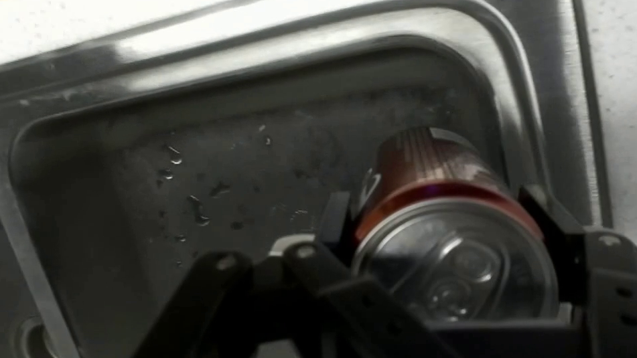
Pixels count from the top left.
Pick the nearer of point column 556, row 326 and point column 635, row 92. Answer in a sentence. Pretty sure it's point column 556, row 326.
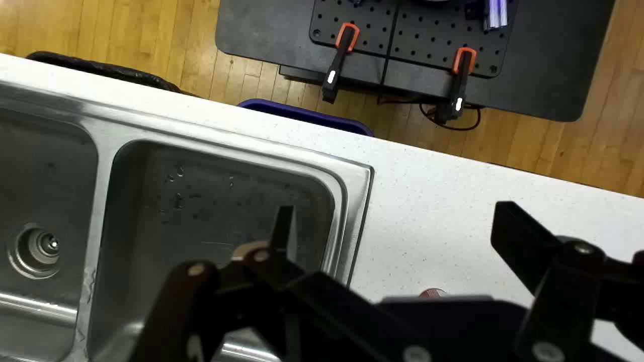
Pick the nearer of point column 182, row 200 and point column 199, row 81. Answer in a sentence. Pretty sure it's point column 182, row 200.
